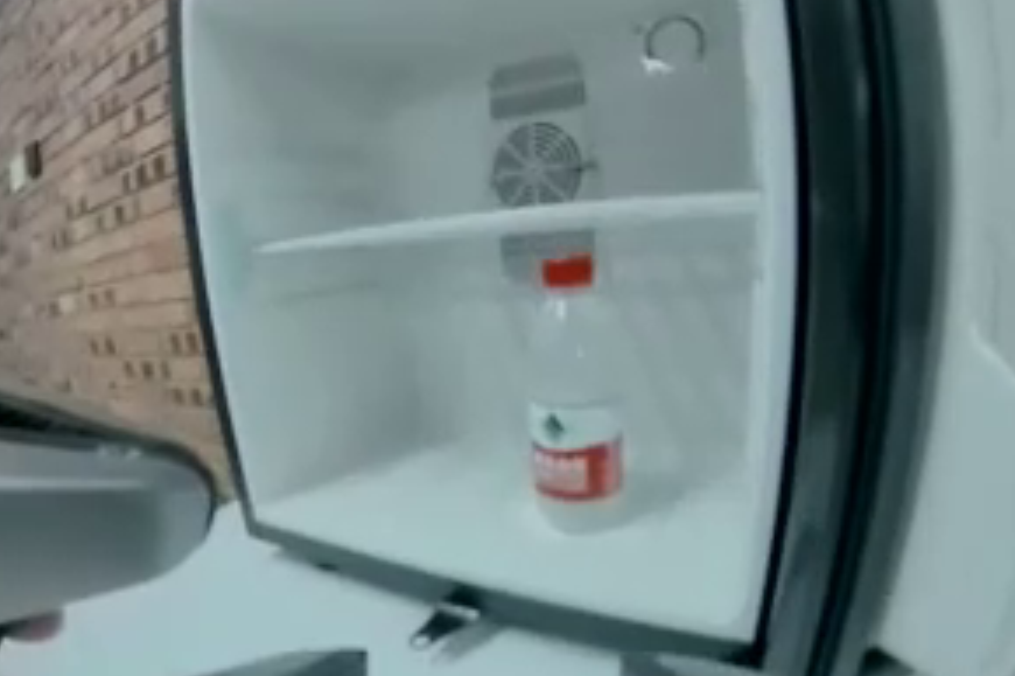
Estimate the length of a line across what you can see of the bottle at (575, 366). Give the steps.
Physical size ≈ 17.4 cm
Edges: (575, 257), (575, 530)
Size in pixels = 530 − 257 = 273 px
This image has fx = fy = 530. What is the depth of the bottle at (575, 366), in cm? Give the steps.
Depth = focal length × physical size / size in pixels = 530 × 17.4 / 273 = 33.8 cm
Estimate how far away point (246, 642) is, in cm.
35.2
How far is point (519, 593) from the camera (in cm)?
31.2
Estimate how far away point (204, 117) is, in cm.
33.4
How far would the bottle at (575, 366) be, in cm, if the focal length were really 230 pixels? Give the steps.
Depth = focal length × physical size / size in pixels = 230 × 17.4 / 273 = 14.7 cm
